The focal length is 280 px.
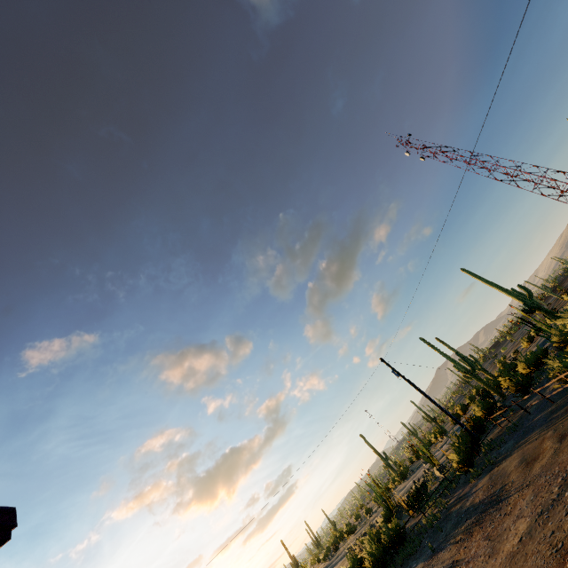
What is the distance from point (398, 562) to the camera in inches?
604

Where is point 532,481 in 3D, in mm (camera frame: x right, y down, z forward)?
(8588, 6812, 9797)

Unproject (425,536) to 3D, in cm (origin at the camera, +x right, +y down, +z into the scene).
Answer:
(787, 1404, 1580)

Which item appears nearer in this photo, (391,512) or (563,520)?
(563,520)

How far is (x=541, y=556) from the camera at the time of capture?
6.30m

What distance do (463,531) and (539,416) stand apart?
7.53m

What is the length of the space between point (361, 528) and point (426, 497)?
42944mm

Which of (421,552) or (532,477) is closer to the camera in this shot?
(532,477)

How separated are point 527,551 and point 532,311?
22.3 meters

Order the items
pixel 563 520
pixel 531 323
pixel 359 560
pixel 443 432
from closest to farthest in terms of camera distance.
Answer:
pixel 563 520 → pixel 359 560 → pixel 531 323 → pixel 443 432

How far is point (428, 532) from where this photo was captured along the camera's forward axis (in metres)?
15.9

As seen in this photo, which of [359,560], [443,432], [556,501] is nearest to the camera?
[556,501]

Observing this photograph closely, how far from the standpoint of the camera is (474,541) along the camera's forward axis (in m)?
10.2

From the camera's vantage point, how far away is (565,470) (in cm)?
836

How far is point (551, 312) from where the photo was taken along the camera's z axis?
74.5 ft

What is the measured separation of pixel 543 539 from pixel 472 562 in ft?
12.2

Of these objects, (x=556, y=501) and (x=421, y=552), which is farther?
(x=421, y=552)

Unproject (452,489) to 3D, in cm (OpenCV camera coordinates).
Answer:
(1109, 1354, 1872)

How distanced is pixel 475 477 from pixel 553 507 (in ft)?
33.4

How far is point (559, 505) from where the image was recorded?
7.27m

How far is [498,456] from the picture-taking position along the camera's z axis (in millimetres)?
15594

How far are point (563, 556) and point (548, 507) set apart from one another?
249 cm

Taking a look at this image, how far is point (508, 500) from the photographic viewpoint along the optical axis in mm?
10422
